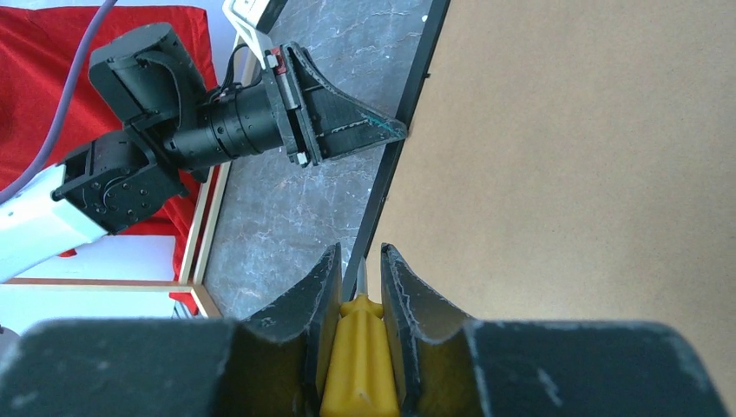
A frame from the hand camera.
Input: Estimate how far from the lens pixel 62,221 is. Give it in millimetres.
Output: about 304 millimetres
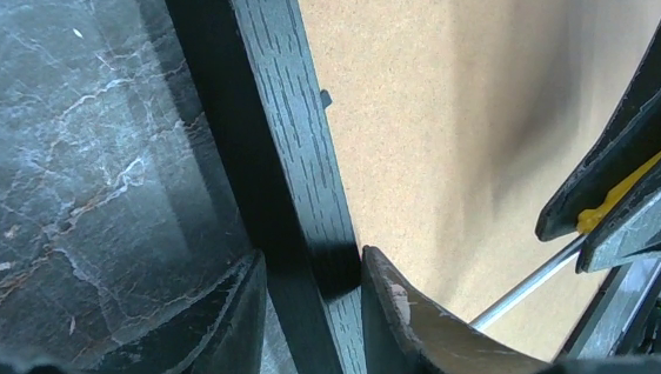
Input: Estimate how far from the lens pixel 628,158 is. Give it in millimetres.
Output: about 196 millimetres
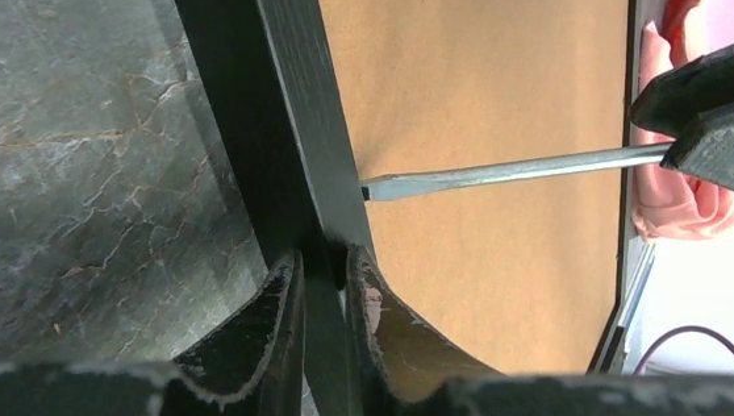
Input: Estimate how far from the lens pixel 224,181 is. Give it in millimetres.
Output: about 141 millimetres
